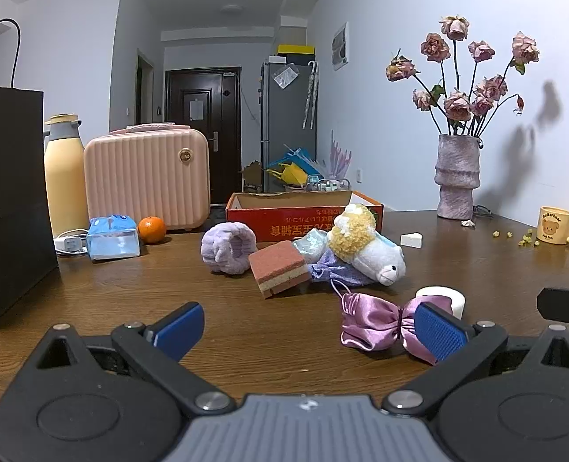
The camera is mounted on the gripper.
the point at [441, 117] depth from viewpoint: 119.6 cm
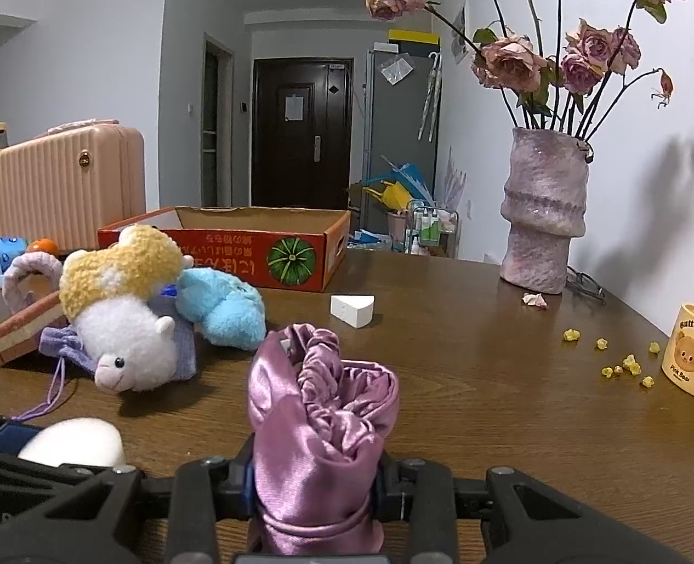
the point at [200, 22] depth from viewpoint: 289.4 cm
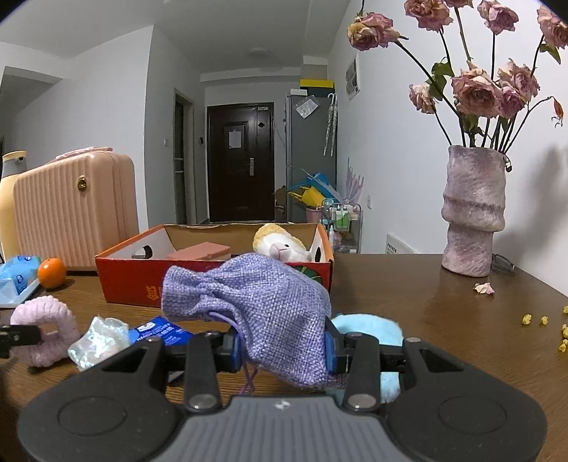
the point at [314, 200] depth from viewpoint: 252.4 cm
